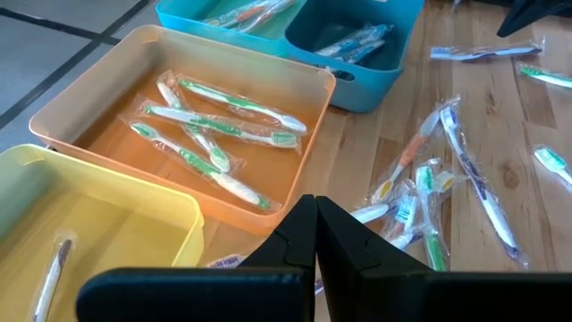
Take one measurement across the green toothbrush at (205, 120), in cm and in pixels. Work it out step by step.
Physical size ≈ 18.5 cm
Edge pixels: (146, 106), (298, 143)
Apparent size = √((298 - 146)² + (143 - 106)²) = 156 px
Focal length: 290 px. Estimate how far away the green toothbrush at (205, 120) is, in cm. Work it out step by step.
Distance = focal length · physical size / apparent size = 290 · 18.5 / 156 = 34.4 cm
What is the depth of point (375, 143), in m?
0.348
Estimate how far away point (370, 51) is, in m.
0.409
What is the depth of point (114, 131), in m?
0.339
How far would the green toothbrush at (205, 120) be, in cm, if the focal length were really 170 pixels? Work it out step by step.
Distance = focal length · physical size / apparent size = 170 · 18.5 / 156 = 20.2 cm
